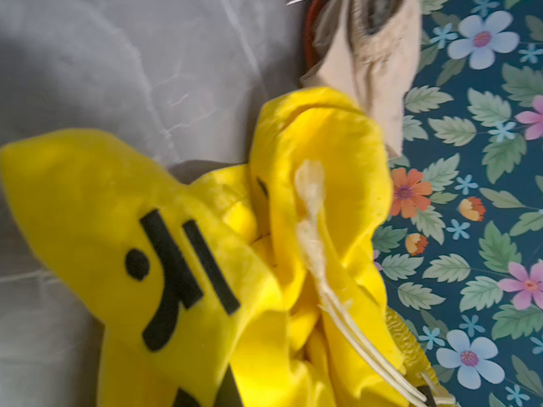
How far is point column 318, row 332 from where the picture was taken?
about 24.7 centimetres

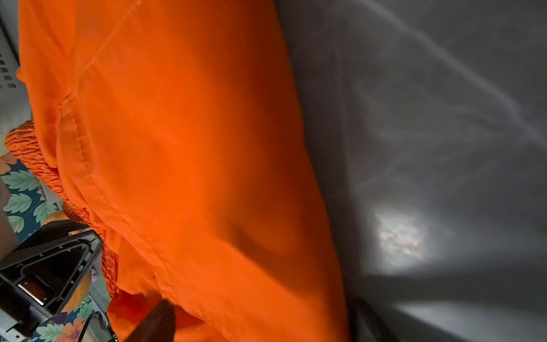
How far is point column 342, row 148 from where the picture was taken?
about 8.1 centimetres

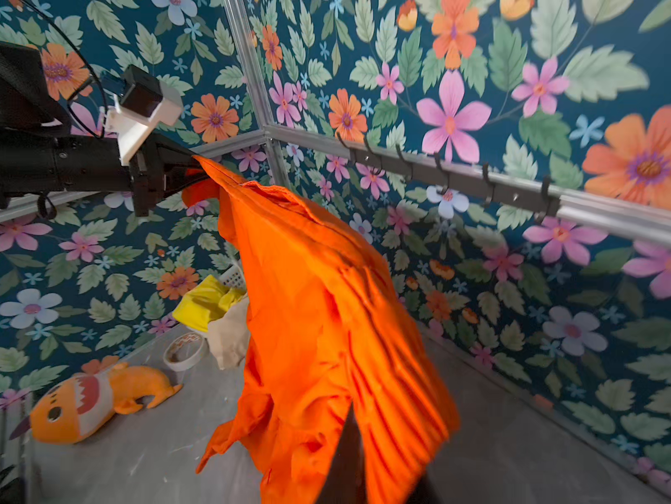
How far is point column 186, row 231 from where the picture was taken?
about 86.7 centimetres

